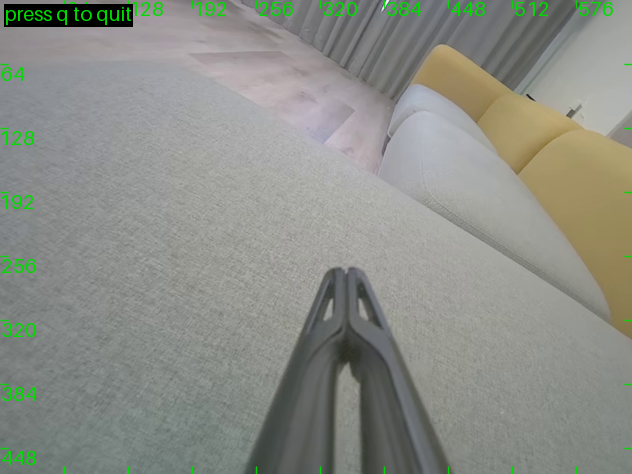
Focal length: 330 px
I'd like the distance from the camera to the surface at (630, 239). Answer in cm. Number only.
76.6
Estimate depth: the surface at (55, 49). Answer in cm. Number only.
102.6
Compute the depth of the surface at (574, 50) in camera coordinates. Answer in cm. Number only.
233.8
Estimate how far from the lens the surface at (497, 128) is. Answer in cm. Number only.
200.2
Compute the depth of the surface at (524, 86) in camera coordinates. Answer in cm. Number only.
288.4
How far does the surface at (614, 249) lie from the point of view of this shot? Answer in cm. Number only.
79.4
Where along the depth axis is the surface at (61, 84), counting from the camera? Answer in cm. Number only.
27.3
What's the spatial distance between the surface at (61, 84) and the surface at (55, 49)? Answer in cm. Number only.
104.4
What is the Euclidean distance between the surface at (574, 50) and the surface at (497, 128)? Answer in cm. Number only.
115.1
